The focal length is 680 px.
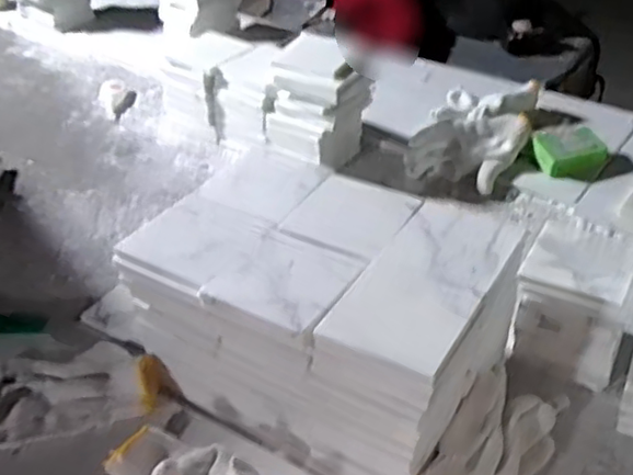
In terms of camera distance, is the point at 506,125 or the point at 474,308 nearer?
the point at 474,308

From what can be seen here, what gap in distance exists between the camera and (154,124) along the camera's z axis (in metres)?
1.221

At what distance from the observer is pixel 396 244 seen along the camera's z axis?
0.603 meters

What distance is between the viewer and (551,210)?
93.8 cm

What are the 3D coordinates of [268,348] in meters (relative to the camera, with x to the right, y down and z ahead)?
(-0.038, 0.091, 0.559)

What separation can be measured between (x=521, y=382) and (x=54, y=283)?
58.6 centimetres

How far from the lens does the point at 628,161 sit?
1012 mm

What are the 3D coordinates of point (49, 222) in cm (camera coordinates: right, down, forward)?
(-35.9, -1.6, 97.8)

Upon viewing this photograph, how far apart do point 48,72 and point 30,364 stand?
2.508 ft

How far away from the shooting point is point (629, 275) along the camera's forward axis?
25.36 inches

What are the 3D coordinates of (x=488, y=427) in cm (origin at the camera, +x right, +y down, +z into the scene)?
(15.8, 17.3, 60.1)

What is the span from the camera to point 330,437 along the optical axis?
57.9cm

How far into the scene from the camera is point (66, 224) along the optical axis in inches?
38.13

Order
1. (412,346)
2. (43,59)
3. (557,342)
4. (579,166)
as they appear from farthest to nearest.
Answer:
(43,59) → (579,166) → (557,342) → (412,346)

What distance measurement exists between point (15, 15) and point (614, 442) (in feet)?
4.685

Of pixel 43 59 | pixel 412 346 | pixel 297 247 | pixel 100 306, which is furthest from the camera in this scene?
pixel 43 59

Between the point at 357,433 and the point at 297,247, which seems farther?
the point at 297,247

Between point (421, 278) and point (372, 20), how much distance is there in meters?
1.187

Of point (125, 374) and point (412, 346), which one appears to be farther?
point (125, 374)

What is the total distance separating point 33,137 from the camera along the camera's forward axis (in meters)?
1.271

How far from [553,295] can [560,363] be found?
0.088m

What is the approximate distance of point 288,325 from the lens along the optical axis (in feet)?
1.724

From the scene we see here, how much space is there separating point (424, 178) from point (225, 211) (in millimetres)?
436
